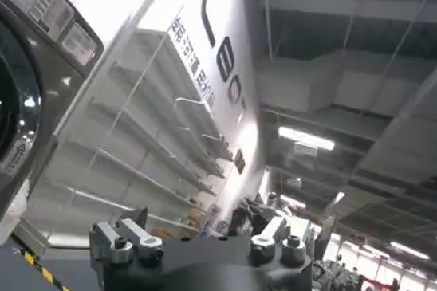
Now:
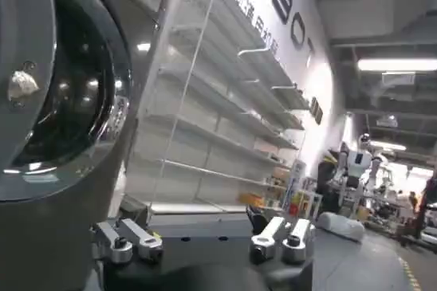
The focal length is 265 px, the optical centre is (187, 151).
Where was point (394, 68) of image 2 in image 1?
[304, 140]
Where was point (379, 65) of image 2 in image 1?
[294, 135]
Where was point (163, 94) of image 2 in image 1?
[90, 123]
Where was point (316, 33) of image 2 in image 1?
[250, 95]
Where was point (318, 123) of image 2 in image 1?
[239, 172]
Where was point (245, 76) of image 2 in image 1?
[177, 122]
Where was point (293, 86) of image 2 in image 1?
[220, 138]
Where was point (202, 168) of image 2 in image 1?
[117, 203]
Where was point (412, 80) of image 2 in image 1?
[315, 153]
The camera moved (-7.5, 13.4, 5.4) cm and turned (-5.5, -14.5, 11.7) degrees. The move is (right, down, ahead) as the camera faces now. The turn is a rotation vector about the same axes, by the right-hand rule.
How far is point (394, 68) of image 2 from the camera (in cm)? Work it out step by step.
Match in image 1: (304, 140)
Lens distortion: small
Without the rotation = (304, 140) rotated by (5.5, 14.5, -11.7) degrees = (390, 75)
Disparity in y = 75 - 68 = 7 px, too small to triangulate
Depth ≈ 484.4 cm
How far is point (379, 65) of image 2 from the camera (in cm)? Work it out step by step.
Match in image 1: (294, 135)
Lens distortion: small
Without the rotation = (294, 135) rotated by (5.5, 14.5, -11.7) degrees = (375, 72)
Disparity in y = 72 - 65 = 7 px, too small to triangulate
Depth ≈ 498.1 cm
